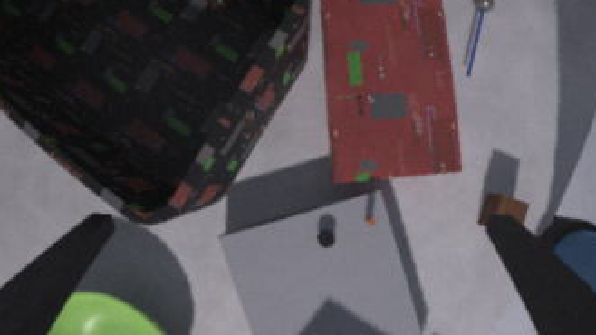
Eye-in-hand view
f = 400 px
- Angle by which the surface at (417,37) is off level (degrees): 0
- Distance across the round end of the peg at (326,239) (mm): 13
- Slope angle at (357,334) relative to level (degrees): 0
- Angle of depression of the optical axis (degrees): 89
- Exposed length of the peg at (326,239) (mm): 8
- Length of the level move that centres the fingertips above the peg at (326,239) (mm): 38
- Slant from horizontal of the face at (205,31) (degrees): 0
